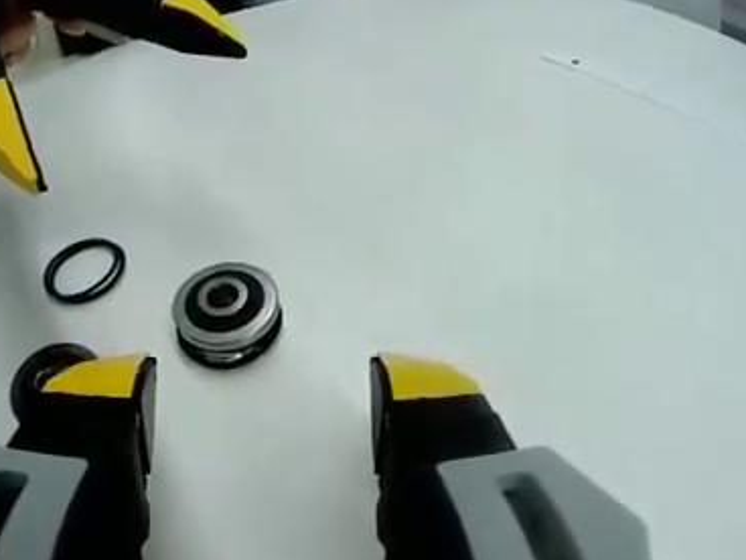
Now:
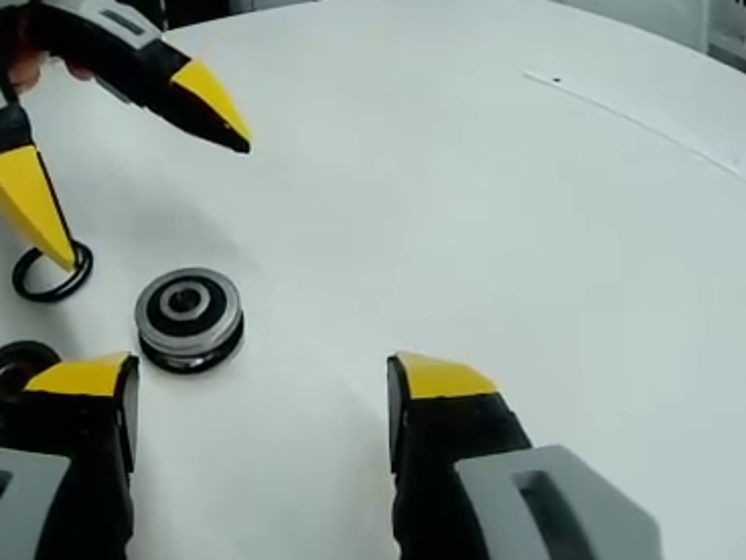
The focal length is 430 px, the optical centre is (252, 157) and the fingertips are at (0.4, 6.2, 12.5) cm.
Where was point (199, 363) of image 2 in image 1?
[238, 358]
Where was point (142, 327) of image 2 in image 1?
[181, 324]
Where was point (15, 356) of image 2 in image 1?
[52, 358]
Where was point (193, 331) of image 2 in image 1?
[232, 326]
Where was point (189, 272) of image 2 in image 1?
[226, 267]
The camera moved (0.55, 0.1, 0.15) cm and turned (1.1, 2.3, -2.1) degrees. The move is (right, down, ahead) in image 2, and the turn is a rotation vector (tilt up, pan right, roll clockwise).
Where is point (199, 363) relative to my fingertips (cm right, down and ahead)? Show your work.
In image 1: (238, 358)
Lens distortion: too large to triangulate
Depth by eye: about 14.6 cm
Right of the camera: about -2.0 cm
Down from the camera: about 7.7 cm
Offset = (right, down, depth) - fingertips = (-2.0, 7.7, 14.6) - (0.4, 6.2, 12.5) = (-2.4, 1.5, 2.1) cm
Would closing now pinch that exact spot? no
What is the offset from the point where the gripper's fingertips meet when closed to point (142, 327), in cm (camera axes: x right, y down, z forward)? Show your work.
In image 1: (181, 324)
Lens distortion: too large to triangulate
Depth by eye: about 15.1 cm
Right of the camera: about -4.2 cm
Down from the camera: about 6.5 cm
Offset = (right, down, depth) - fingertips = (-4.2, 6.5, 15.1) - (0.4, 6.2, 12.5) = (-4.6, 0.3, 2.6) cm
Would closing now pinch that exact spot? no
